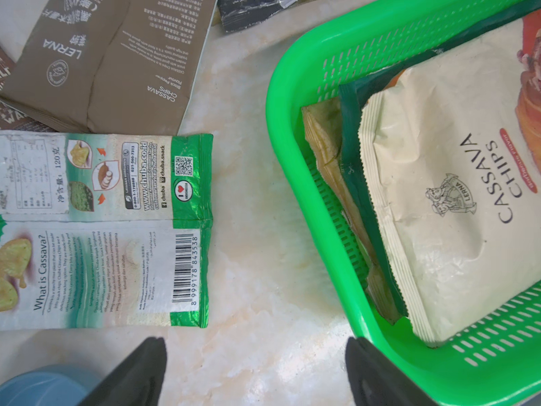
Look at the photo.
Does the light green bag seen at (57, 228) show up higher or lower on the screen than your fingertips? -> The light green bag seen at (57, 228) is higher in the picture.
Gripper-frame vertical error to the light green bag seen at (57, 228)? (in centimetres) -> You'd move 2.2 centimetres down.
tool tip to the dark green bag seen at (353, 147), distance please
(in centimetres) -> About 16.5 centimetres.
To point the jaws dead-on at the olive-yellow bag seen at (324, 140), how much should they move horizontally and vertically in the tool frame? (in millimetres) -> Move 69 millimetres right and 49 millimetres up.
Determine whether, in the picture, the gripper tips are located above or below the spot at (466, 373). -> The gripper tips appear above the spot at (466, 373) in the picture.
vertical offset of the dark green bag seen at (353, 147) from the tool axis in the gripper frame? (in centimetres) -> Go 4.7 centimetres up.
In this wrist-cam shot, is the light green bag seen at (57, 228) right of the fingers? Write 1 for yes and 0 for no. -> 0
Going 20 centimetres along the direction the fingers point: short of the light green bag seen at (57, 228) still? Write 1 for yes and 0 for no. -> 0
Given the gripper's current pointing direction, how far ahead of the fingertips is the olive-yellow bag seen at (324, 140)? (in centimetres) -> 14.8 centimetres from the fingertips.
